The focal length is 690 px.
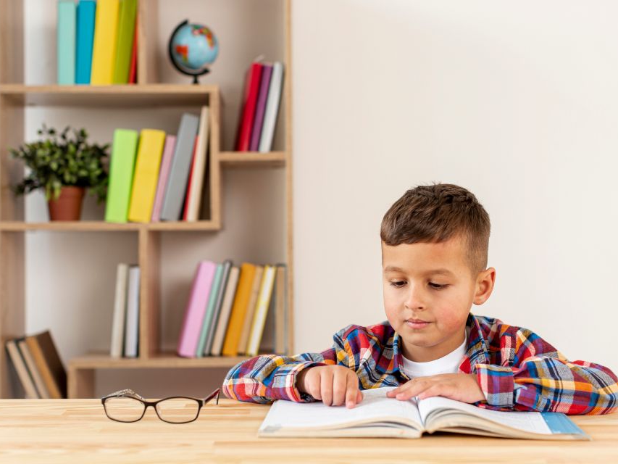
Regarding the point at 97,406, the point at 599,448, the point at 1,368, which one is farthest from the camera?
the point at 1,368

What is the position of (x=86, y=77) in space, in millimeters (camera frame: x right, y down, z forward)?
(-673, -466, 2097)

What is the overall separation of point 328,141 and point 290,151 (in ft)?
0.79

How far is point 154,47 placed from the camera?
7.48 feet

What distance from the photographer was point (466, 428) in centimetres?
85

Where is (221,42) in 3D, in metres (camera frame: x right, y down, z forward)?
(-0.29, -0.64, 2.33)

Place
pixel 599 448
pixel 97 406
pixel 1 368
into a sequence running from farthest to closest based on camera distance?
pixel 1 368
pixel 97 406
pixel 599 448

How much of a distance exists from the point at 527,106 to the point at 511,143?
0.13 metres

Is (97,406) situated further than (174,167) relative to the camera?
No

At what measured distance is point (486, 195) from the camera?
7.32ft

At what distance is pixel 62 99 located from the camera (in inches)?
85.4

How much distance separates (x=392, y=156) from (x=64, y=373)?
4.17ft

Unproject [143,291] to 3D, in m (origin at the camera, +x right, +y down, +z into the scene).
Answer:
(-0.49, 0.18, 2.06)

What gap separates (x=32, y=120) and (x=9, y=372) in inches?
32.2

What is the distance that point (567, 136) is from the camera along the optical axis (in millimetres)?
2222

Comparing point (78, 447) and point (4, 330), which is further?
point (4, 330)

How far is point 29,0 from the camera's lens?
230cm

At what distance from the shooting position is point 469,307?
1205mm

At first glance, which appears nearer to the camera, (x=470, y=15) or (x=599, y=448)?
(x=599, y=448)

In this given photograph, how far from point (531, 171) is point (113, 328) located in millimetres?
1394

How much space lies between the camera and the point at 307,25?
88.6 inches

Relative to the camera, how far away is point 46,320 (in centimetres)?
229

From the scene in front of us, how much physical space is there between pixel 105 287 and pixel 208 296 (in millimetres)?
439
